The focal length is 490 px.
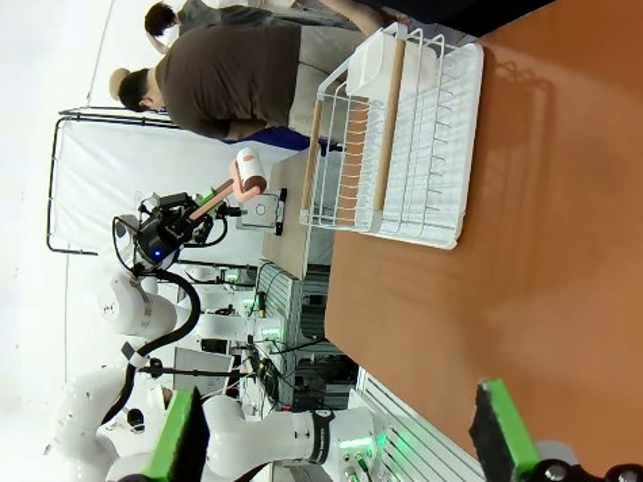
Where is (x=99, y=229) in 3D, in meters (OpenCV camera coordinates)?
(-1.453, -0.092, 2.990)

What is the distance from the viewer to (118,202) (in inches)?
118.55

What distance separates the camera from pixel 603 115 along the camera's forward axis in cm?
45.4

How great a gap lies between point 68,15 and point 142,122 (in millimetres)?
1010

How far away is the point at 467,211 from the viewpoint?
717 millimetres

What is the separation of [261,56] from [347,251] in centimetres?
76.4

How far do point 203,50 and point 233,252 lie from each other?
1.505 meters

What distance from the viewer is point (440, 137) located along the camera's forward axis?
2.685 ft

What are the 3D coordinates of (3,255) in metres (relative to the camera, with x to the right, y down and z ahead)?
(-2.141, 0.059, 2.817)

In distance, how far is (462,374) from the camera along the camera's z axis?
0.680m

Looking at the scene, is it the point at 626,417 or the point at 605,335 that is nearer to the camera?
the point at 626,417

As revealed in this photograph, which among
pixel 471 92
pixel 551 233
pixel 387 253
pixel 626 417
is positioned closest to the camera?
pixel 626 417

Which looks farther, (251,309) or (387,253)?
(251,309)

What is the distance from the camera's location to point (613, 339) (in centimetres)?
41.5

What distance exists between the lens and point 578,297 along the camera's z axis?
473 millimetres

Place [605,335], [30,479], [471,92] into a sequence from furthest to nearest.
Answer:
1. [30,479]
2. [471,92]
3. [605,335]

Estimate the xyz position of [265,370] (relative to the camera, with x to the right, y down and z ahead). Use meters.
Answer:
(-0.252, 0.574, 2.127)

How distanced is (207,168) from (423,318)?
8.428 ft

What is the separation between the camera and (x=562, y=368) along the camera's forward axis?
481mm

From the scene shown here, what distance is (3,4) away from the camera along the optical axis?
8.876 ft

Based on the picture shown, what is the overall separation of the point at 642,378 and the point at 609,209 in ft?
0.569

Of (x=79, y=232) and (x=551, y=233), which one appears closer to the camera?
(x=551, y=233)

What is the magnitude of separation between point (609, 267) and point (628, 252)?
0.028 meters
